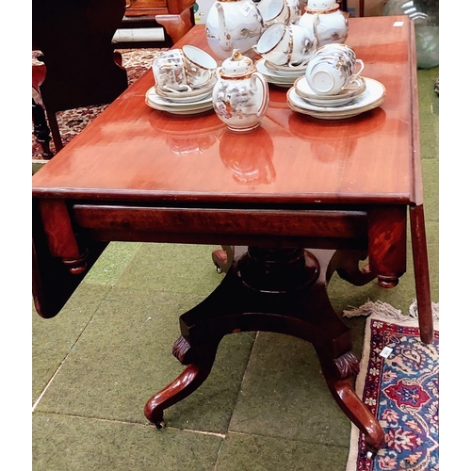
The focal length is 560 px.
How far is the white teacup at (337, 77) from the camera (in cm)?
97.1
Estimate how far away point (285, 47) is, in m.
1.131
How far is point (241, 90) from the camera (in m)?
0.953
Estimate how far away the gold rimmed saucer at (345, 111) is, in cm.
99.5
